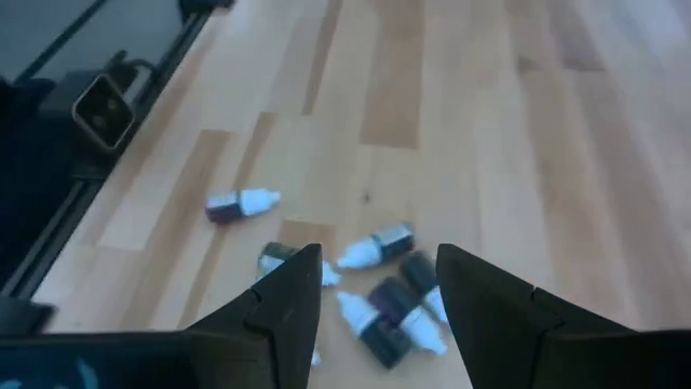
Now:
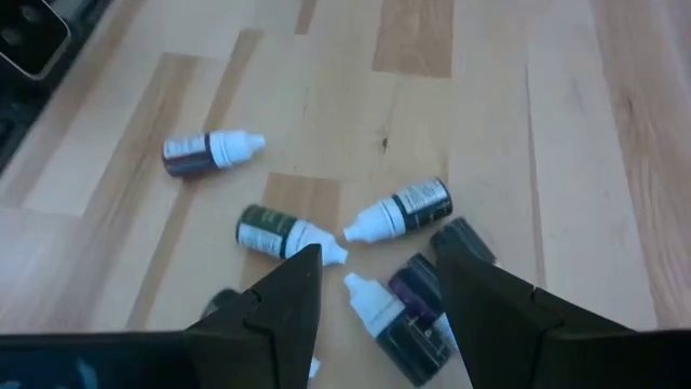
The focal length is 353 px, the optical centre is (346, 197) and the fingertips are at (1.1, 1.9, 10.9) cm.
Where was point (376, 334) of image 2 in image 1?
[359, 333]
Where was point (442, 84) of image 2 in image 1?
[411, 154]
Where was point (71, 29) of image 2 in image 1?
[135, 112]
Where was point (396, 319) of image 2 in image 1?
[373, 322]
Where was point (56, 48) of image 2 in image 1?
[126, 126]
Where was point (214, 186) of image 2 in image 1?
[241, 229]
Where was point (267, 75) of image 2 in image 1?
[280, 146]
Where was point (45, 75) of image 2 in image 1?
[117, 146]
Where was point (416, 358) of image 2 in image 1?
[387, 350]
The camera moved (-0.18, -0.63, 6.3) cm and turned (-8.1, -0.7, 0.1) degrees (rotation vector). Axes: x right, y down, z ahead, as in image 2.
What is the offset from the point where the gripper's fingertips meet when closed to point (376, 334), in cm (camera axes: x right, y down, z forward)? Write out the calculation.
In image 1: (359, 333)
Lens distortion: small
Corrected for the turn = (359, 333) rotated by (8.1, 0.7, -0.1) degrees = (363, 278)
Disparity in y = 278 - 334 = -56 px
Pixels from centre = 278 - 197 = 81 px
Depth = (focal length * move down - pixels from centre * move ahead) / disparity = (353 * (-0.63) - 81 * 6.3) / (-56) = (-222.39 - 510.3) / (-56) = -732.69 / (-56) = 13.1 cm
Right of the camera = (x - centre x) * depth / focal length = (376 - 346) * 13.1 / 353 = 1.1 cm
Down from the camera = (y - centre y) * depth / focal length = (334 - 197) * 13.1 / 353 = 5.1 cm
From the fingertips = (right, down, depth) - fingertips = (1.1, 5.1, 13.1) - (1.1, 1.9, 10.9) = (0.0, 3.2, 2.2) cm
Between the fingers? no
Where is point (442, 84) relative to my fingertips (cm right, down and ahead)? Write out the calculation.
In image 1: (411, 154)
Lens distortion: small
Corrected for the turn = (411, 154) rotated by (8.1, 0.7, -0.1) degrees = (417, 102)
Disparity in x = 417 - 442 = -25 px
Pixels from centre = 417 - 346 = 71 px
Depth = (focal length * move right - pixels from centre * move ahead) / disparity = (353 * (-0.18) - 71 * 6.3) / (-25) = (-63.54 - 447.3) / (-25) = -510.84 / (-25) = 20.4 cm
Right of the camera = (x - centre x) * depth / focal length = (442 - 346) * 20.4 / 353 = 5.5 cm
Down from the camera = (y - centre y) * depth / focal length = (84 - 197) * 20.4 / 353 = -6.5 cm
From the fingertips = (right, down, depth) - fingertips = (5.5, -6.5, 20.4) - (1.1, 1.9, 10.9) = (4.4, -8.4, 9.5) cm
Between the fingers? no
